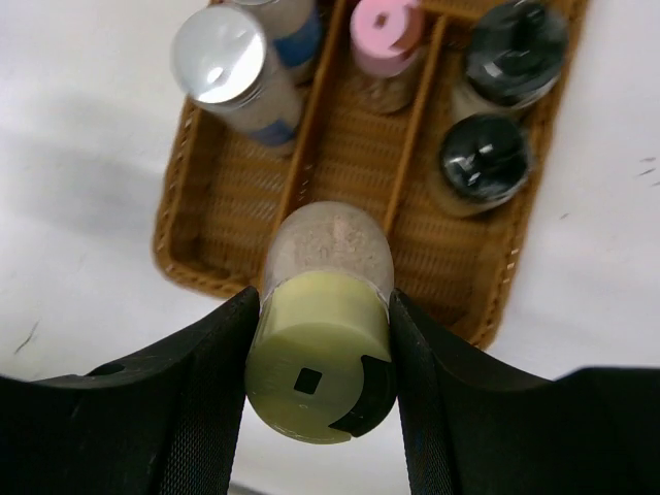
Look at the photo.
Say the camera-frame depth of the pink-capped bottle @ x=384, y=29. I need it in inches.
Depth: 10.5 in.
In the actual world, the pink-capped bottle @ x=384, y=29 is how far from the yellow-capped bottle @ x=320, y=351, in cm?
The distance is about 23.5 cm.
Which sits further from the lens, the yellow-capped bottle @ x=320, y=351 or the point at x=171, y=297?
The point at x=171, y=297 is the more distant one.
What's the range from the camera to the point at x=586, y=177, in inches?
The point at x=586, y=177 sits about 14.3 in away.
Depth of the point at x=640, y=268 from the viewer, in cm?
Roughly 36.0 cm from the viewpoint.
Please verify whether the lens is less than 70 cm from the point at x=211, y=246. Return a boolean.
True
